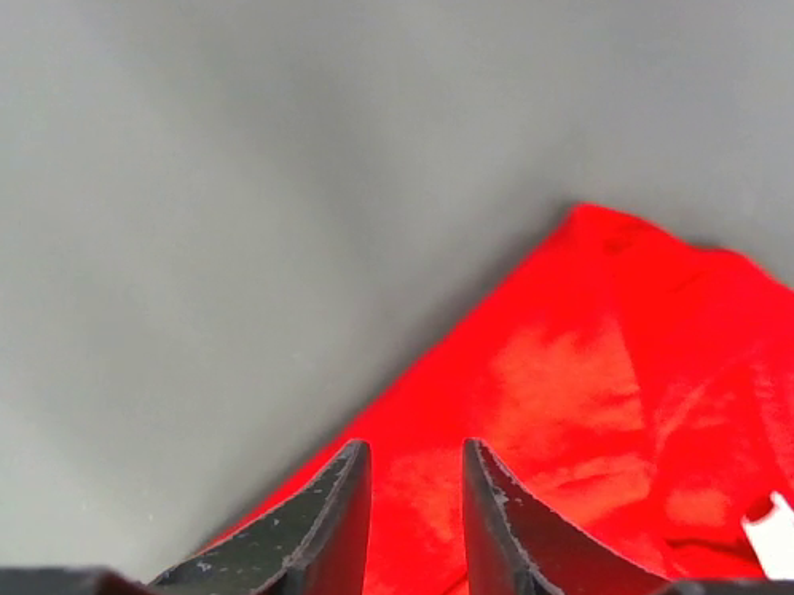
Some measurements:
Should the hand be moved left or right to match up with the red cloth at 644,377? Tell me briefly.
Right.
